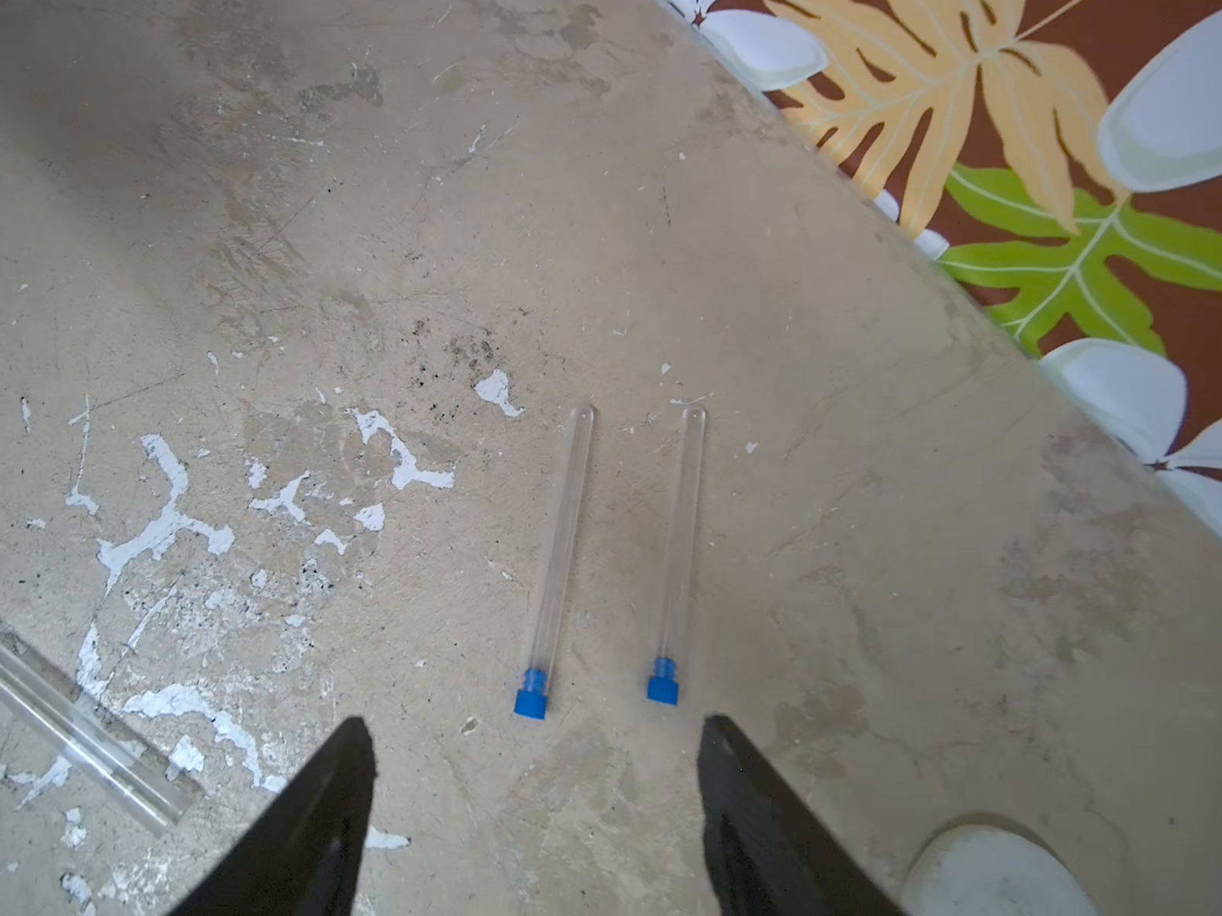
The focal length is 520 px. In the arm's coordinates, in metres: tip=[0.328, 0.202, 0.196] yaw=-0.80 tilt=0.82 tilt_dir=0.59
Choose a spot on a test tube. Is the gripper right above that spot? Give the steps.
Test tube: pixel (530, 705)
Where the gripper would land: (471, 684)
Error right in the image: about 0.029 m
Error up in the image: about -0.009 m
Image right, in the arm's axes = (cos(yaw), sin(yaw)) = (cos(-0.80), sin(-0.80)) = (0.697, -0.717)
Image up, in the arm's axes = (-sin(yaw), cos(yaw)) = (0.717, 0.697)
Move = error right * image right + error up * image up = 0.029 * (0.697, -0.717) + (-0.009) * (0.717, 0.697) = (0.014, -0.027) m
Goal = tip + move = (0.328, 0.202) + (0.014, -0.027) = (0.342, 0.175) m
Length of the move = sqrt(0.014^2 + (-0.027)^2) = 0.030 m
Lined up (within 0.02 m)? 0.030 >= 0.02, so no
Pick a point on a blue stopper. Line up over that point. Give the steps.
Blue stopper: pixel (664, 689)
Where the gripper would land: (471, 684)
Error right in the image: about 0.098 m
Error up in the image: about -0.002 m
Image right, in the arm's axes = (cos(yaw), sin(yaw)) = (cos(-0.80), sin(-0.80)) = (0.697, -0.717)
Image up, in the arm's axes = (-sin(yaw), cos(yaw)) = (0.717, 0.697)
Move = error right * image right + error up * image up = 0.098 * (0.697, -0.717) + (-0.002) * (0.717, 0.697) = (0.067, -0.072) m
Goal = tip + move = (0.328, 0.202) + (0.067, -0.072) = (0.395, 0.130) m
Length of the move = sqrt(0.067^2 + (-0.072)^2) = 0.098 m
Lined up to begin with (within 0.02 m)? 0.098 >= 0.02, so no
